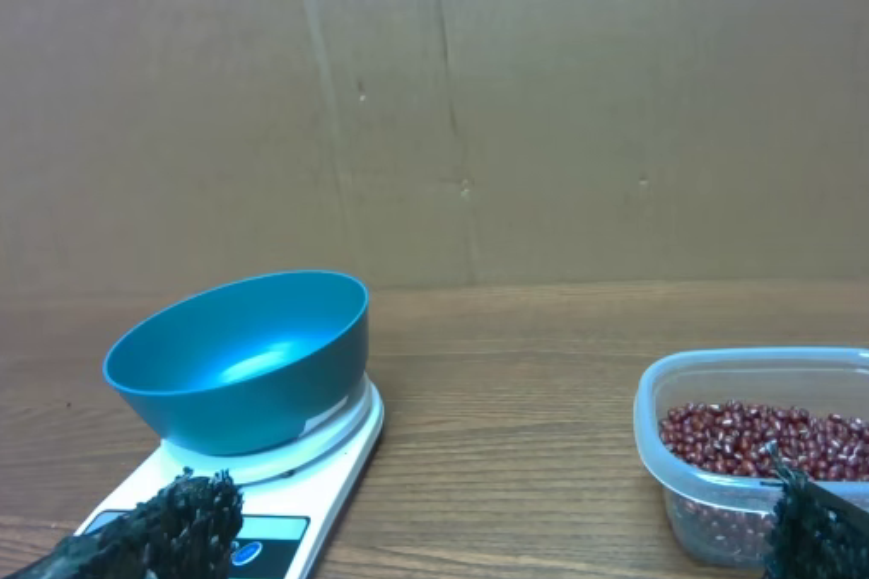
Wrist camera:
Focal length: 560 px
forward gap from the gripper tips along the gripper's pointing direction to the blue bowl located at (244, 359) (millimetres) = 306
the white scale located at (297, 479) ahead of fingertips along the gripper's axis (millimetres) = 194
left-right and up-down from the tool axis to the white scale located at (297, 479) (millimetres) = left by 134; down by 169
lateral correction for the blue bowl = left
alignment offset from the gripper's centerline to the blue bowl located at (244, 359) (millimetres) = left by 213; down by 149
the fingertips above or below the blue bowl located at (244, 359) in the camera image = below
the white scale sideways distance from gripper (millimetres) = left by 134
